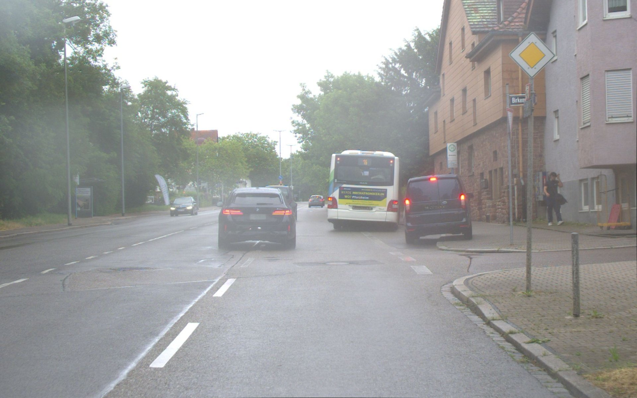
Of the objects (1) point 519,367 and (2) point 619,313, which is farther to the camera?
(2) point 619,313

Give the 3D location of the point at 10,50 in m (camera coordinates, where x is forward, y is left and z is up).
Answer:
(41.65, 11.20, 5.26)

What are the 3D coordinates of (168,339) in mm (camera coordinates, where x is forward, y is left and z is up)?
(11050, 1436, -1394)

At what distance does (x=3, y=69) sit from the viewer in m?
42.3

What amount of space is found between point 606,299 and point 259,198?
45.7 feet

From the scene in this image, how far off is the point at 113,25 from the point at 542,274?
200 feet

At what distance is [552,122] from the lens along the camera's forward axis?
135ft

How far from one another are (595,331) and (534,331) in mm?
596

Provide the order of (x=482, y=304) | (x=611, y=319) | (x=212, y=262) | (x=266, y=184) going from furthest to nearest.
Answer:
(x=266, y=184), (x=212, y=262), (x=482, y=304), (x=611, y=319)

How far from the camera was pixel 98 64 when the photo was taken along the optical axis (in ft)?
259

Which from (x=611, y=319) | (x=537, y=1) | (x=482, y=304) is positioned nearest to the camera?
(x=611, y=319)

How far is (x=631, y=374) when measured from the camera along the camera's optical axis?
852 centimetres

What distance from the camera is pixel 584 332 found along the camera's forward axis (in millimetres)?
11111

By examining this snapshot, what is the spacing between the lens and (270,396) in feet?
26.7

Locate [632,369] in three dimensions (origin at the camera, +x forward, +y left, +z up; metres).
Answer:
(8.96, -2.49, -1.37)

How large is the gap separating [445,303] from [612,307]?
2.19 metres

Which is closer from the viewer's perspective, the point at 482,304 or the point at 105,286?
the point at 482,304

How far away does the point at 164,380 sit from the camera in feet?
28.6

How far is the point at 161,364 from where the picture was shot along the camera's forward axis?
9495 mm

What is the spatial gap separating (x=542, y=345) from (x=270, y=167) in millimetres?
16717

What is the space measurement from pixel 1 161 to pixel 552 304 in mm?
51123

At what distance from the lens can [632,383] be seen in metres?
8.17

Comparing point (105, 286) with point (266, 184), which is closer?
point (105, 286)
